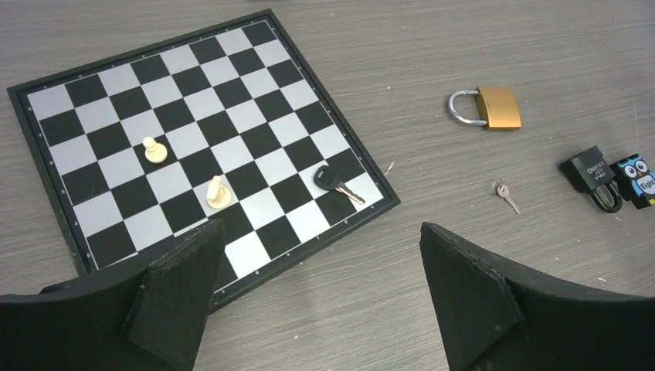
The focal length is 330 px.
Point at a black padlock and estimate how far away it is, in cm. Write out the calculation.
Position in the image: (585, 169)
Opposite edges: (577, 155), (612, 212)
Size in pixels = sqrt((612 - 577)^2 + (212 - 155)^2) = 67 px
Actual size: about 8.9 cm
Depth = focal length * actual size / size in pixels = 330 * 8.9 / 67 = 43.8 cm
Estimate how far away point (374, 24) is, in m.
0.50
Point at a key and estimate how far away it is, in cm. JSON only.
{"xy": [328, 182], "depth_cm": 37.0}
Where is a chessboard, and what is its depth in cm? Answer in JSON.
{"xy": [217, 92], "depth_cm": 39.5}
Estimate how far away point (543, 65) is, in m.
0.53
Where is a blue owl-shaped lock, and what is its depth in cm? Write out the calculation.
Position in the image: (633, 174)
Opposite edges: (626, 158), (646, 206)
Size in pixels = sqrt((646 - 626)^2 + (206 - 158)^2) = 52 px
Actual size: about 7.0 cm
Depth = focal length * actual size / size in pixels = 330 * 7.0 / 52 = 44.4 cm
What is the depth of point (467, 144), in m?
0.45
